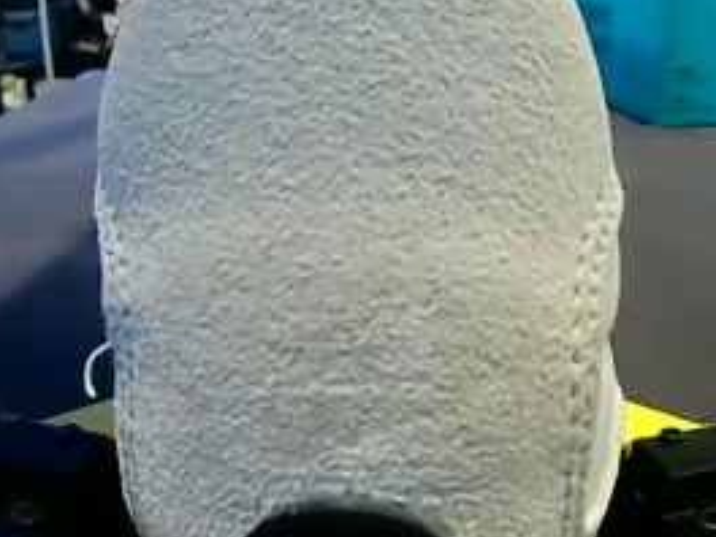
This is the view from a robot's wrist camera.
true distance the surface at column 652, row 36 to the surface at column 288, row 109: 43.1 cm
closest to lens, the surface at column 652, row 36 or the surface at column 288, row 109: The surface at column 288, row 109
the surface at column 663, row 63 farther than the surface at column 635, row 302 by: 17.8 cm
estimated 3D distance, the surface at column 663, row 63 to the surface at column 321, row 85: 41.9 cm
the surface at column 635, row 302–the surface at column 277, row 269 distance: 17.8 cm
